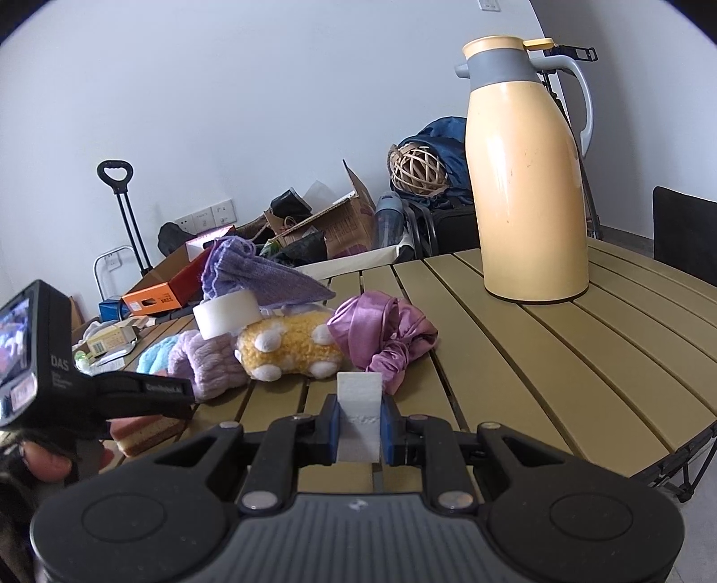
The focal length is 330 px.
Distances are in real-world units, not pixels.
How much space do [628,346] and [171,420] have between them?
41.0 cm

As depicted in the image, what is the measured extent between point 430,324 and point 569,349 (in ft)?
0.424

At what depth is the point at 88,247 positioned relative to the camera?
3.680 ft

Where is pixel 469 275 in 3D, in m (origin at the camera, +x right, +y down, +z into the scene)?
(0.164, -0.072, 0.478)

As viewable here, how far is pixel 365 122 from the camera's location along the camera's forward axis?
1018mm

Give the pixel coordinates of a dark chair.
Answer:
[686,233]

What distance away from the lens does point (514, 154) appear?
28.3 centimetres

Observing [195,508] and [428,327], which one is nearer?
[195,508]

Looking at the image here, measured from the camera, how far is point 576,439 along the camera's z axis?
6.37 inches

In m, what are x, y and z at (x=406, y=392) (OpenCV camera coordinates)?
(0.036, 0.054, 0.257)

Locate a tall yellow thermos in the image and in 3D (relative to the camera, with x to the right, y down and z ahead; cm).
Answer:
[529,180], at (17.3, -14.6, 28.5)

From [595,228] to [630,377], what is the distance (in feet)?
3.092

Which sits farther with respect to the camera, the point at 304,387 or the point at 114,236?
the point at 114,236

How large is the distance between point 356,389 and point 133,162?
4.781 ft

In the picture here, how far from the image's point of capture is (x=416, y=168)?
0.943 metres

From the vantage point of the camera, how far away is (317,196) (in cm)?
99.8

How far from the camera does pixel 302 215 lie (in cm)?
100.6

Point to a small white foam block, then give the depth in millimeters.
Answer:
[360,399], 132 millimeters

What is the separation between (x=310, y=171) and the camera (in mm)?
1084

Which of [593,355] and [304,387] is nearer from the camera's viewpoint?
[593,355]
